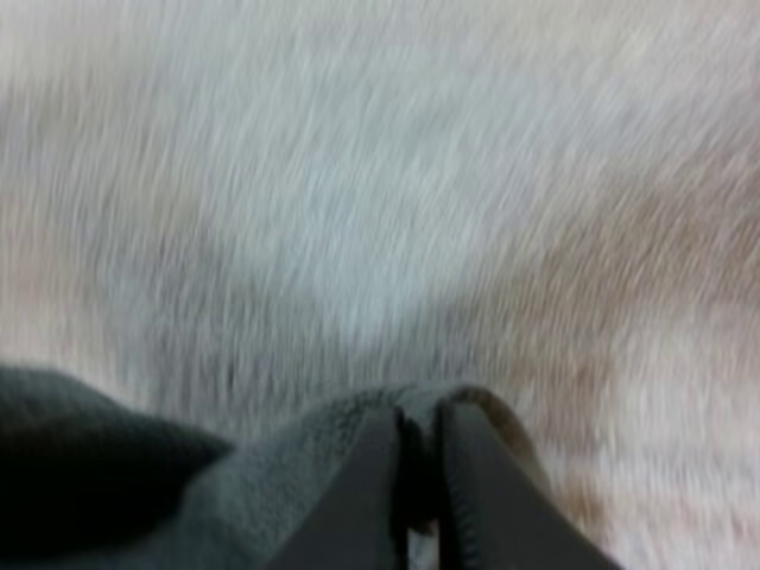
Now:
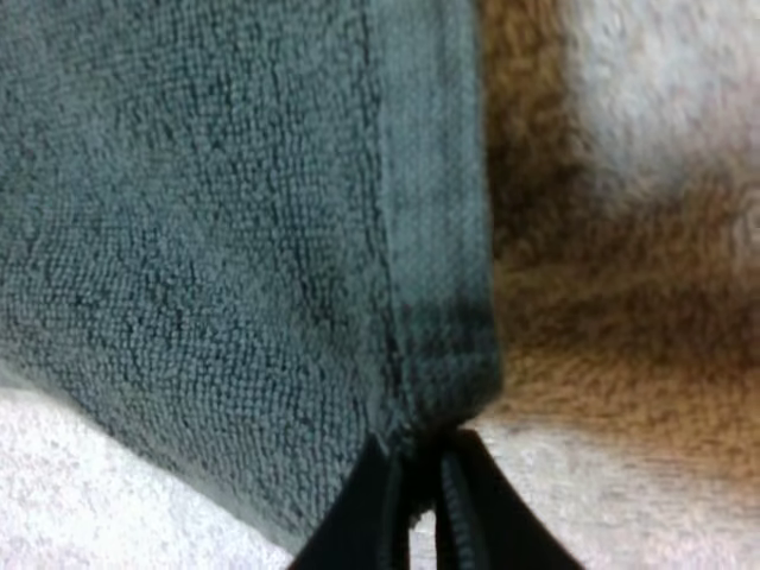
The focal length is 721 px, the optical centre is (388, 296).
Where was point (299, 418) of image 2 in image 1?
out of view
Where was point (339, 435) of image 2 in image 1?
out of view
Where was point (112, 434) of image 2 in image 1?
out of view
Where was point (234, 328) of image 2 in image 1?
out of view
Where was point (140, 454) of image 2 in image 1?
out of view
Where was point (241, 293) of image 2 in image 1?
out of view
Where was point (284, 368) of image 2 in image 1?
out of view
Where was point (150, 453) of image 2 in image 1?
out of view
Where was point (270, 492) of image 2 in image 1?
out of view
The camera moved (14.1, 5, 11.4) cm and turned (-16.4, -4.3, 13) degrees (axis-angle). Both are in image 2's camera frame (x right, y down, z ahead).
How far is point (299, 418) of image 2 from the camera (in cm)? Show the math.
Same point in image 1: out of view, so can't triangulate
Depth by eye ≈ 15.9 cm
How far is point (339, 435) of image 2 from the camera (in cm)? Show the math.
Same point in image 1: out of view, so can't triangulate
Depth by eye ≈ 15.3 cm
